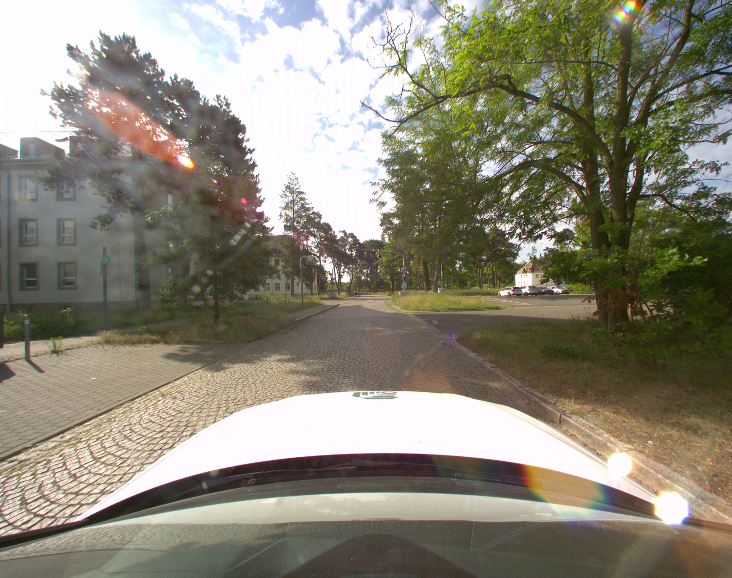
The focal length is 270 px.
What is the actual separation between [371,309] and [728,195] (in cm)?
1759

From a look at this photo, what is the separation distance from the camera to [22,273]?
854 inches

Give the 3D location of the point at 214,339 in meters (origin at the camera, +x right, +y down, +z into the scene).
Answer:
(-5.28, 1.74, 9.23)

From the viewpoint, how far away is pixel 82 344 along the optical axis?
334 inches

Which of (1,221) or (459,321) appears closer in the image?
(459,321)

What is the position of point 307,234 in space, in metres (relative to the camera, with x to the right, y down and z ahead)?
(-13.27, -10.78, 56.87)

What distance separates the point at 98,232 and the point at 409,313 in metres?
25.1

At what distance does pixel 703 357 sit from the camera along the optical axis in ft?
15.6

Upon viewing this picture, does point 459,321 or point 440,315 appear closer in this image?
point 459,321

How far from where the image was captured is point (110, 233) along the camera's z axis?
71.1 feet

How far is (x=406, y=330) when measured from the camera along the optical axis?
10130mm

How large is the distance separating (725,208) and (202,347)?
14219 mm

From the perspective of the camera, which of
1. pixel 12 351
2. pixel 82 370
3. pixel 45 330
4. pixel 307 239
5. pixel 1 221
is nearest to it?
pixel 82 370

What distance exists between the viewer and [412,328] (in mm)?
10948

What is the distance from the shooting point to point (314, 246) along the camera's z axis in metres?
53.1

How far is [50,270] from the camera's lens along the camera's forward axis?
21661mm

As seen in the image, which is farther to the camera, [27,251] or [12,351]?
[27,251]

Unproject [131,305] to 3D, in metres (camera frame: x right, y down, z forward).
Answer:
(-18.87, 1.42, 21.55)

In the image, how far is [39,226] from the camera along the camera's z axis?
21698mm

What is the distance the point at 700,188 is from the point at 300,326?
12.9 meters

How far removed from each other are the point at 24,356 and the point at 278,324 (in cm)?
691

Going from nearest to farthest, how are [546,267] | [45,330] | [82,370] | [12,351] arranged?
[546,267] < [82,370] < [12,351] < [45,330]

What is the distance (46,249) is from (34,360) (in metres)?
23.3
